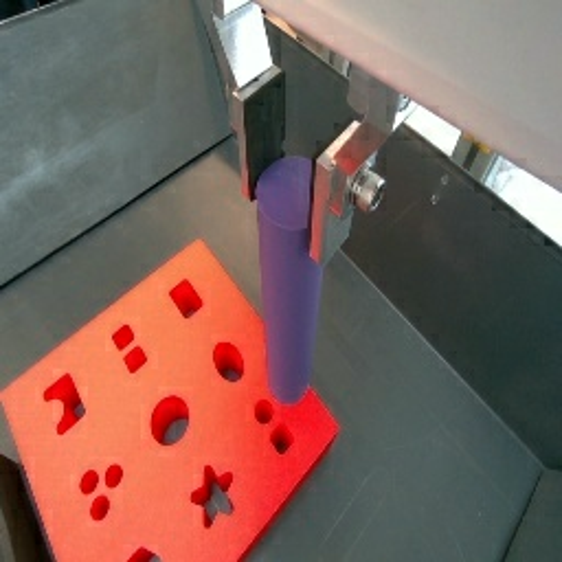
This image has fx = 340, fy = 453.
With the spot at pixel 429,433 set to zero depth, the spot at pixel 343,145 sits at -25.3cm.
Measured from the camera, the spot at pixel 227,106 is 56.7cm away.
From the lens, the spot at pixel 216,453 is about 30.5cm away.
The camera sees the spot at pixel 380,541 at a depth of 32.4cm.
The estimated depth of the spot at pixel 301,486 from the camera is 34.1cm.
